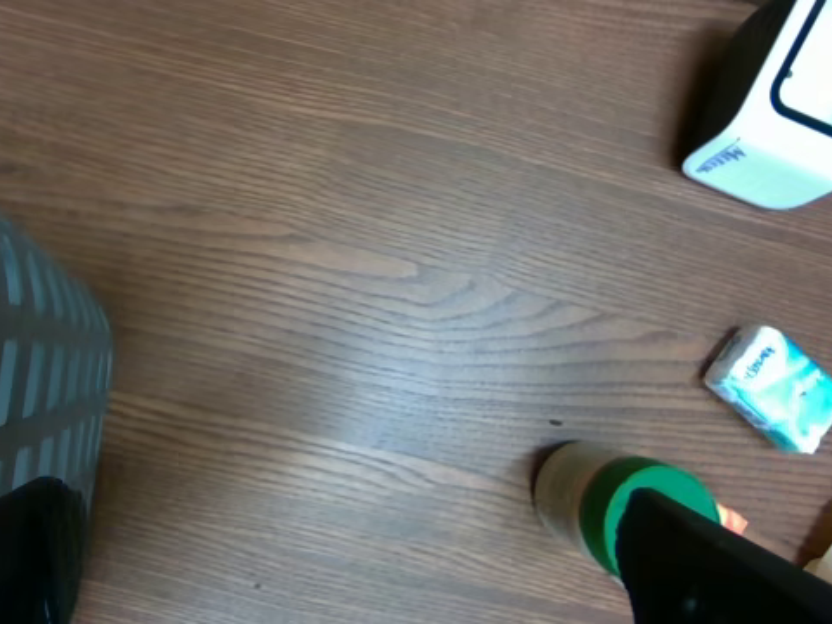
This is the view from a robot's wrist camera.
how much do we shift the wrist sideways to center the fingers on the pale green packet
Give it in inches. Leave out the unit. Positive means right. -> +10.7
Determine whether the grey slotted basket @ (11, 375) is positioned to the right of the gripper in the frame. -> No
Compute the depth of the pale green packet in camera coordinates. Give it in inches. Leave out the unit. -> 14.3
